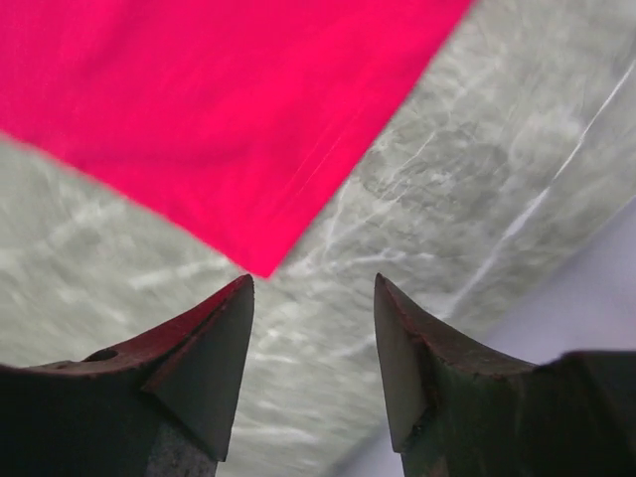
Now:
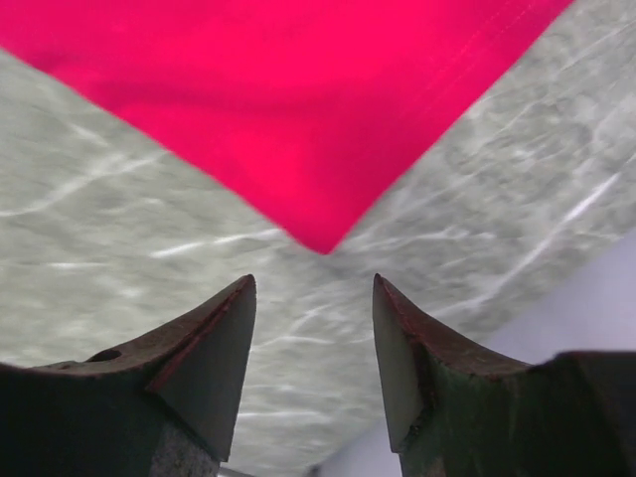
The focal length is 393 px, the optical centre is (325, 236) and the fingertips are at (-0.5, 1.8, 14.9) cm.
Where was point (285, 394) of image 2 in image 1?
[266, 410]
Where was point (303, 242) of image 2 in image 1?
[247, 268]
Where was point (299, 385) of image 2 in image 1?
[277, 402]
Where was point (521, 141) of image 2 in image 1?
[435, 166]
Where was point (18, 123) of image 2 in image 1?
[18, 185]
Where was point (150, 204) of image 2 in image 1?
[123, 242]
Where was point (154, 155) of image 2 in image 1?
[121, 204]
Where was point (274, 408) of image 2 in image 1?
[258, 425]
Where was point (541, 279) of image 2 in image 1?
[496, 297]
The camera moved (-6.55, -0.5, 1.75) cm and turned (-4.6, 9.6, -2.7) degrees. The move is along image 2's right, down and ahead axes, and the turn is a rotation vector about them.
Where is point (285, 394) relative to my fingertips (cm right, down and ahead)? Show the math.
Same point in image 1: (266, 410)
Lens distortion: small
With the camera's turn undone = (266, 410) rotated by (4.6, -9.6, 2.7) degrees = (192, 375)
Parallax in x = 192 - 285 = -93 px
Pixels from centre = 192 - 325 = -133 px
Depth = (focal length * move right - pixels from centre * move ahead) / parallax = (393 * (-6.55) - (-133) * 1.75) / (-93) = (-2574.15 - (-232.75)) / (-93) = -2341.4 / (-93) = 25.2 cm
Right of the camera = (x - centre x) * depth / focal length = (285 - 325) * 25.2 / 393 = -2.6 cm
Down from the camera = (y - centre y) * depth / focal length = (394 - 236) * 25.2 / 393 = 10.1 cm
From the fingertips = (right, down, depth) - fingertips = (-2.6, 10.1, 25.2) - (-0.5, 1.8, 14.9) = (-2.1, 8.3, 10.3) cm
Is that point where the fingertips would close? no
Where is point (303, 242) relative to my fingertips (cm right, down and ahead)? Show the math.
Same point in image 1: (247, 268)
Lens distortion: small
With the camera's turn undone = (247, 268) rotated by (4.6, -9.6, 2.7) degrees = (175, 232)
Parallax in x = 175 - 303 = -128 px
Pixels from centre = 175 - 325 = -150 px
Depth = (focal length * move right - pixels from centre * move ahead) / parallax = (393 * (-6.55) - (-150) * 1.75) / (-128) = (-2574.15 - (-262.5)) / (-128) = -2311.65 / (-128) = 18.1 cm
Right of the camera = (x - centre x) * depth / focal length = (303 - 325) * 18.1 / 393 = -1.0 cm
Down from the camera = (y - centre y) * depth / focal length = (242 - 236) * 18.1 / 393 = 0.3 cm
From the fingertips = (right, down, depth) - fingertips = (-1.0, 0.3, 18.1) - (-0.5, 1.8, 14.9) = (-0.5, -1.5, 3.2) cm
Is that point where the fingertips would close? no
